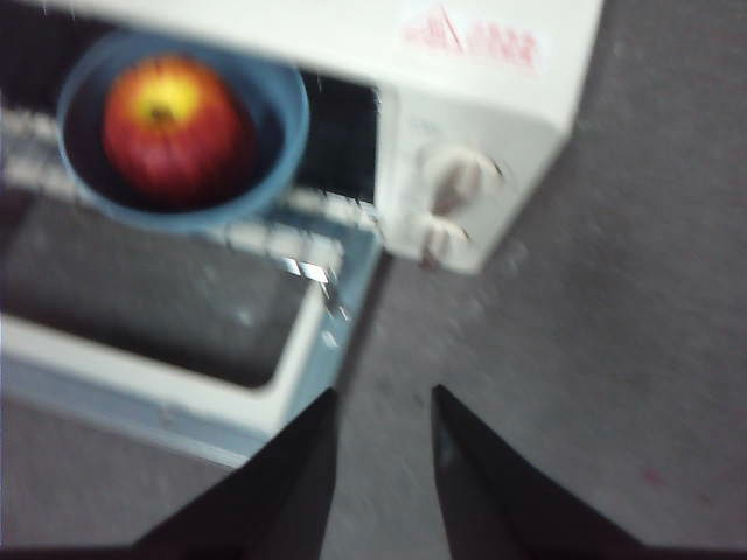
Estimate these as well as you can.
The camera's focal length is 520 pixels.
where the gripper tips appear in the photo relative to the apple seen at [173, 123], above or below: Below.
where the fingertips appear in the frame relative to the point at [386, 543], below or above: Above.
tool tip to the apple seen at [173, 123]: 194 mm.
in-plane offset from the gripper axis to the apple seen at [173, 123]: Left 101 mm / up 50 mm.
